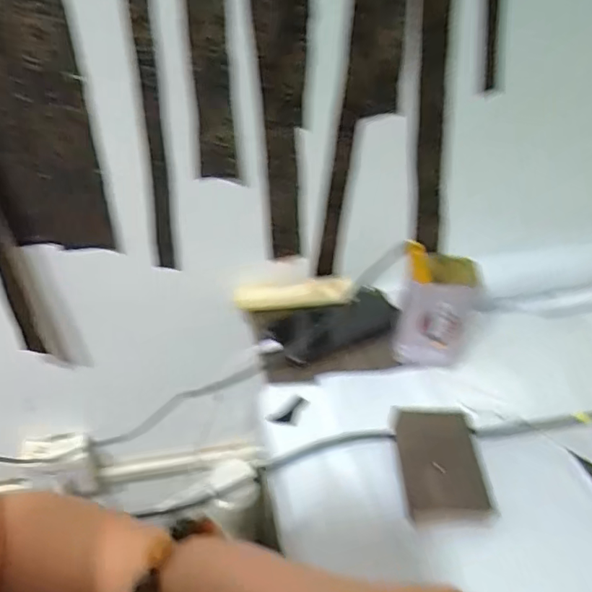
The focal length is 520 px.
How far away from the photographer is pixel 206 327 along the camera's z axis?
0.70m

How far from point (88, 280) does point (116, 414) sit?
8.86 inches

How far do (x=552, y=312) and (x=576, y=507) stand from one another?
0.889 ft

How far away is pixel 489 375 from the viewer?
1.927ft

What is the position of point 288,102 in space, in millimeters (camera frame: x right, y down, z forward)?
(-8, -202, 543)

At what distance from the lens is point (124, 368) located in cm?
71.7

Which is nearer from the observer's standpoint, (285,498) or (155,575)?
(155,575)

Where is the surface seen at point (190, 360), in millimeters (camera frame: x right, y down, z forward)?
(-149, 91, 732)

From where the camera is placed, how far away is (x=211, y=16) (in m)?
0.47

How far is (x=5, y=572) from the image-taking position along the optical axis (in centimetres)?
29.8

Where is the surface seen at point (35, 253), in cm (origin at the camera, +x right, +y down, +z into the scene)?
(-29.7, -4.9, 59.1)

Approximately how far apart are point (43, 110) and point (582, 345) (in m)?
0.65

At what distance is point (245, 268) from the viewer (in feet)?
2.19

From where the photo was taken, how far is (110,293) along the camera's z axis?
0.64m

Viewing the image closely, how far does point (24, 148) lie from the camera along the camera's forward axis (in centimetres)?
52.3

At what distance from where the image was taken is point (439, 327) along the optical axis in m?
0.55

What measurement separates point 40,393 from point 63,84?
41.3 centimetres

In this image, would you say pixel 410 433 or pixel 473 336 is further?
pixel 473 336

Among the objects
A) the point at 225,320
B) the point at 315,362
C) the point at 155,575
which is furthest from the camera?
the point at 225,320

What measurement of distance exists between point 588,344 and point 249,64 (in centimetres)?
50.4

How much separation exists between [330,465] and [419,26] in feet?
1.43

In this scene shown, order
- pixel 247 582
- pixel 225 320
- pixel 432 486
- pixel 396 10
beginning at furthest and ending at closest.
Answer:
1. pixel 225 320
2. pixel 396 10
3. pixel 432 486
4. pixel 247 582

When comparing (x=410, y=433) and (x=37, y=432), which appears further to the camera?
(x=37, y=432)
